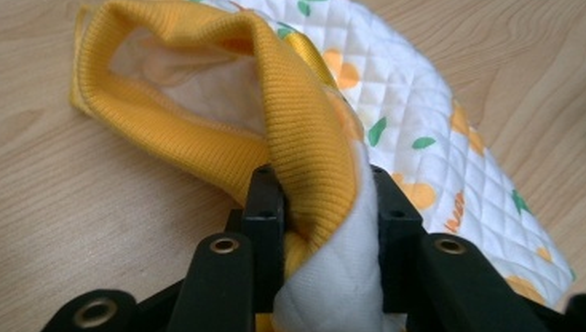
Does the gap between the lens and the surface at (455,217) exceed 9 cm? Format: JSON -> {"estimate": true}
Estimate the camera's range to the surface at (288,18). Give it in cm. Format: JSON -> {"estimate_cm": 16.1}
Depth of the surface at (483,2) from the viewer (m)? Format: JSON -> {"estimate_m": 0.251}
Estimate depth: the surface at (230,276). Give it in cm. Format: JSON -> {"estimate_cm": 6.2}
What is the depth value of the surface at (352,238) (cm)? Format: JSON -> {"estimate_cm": 7.5}
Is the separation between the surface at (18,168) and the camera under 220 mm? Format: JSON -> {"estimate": true}
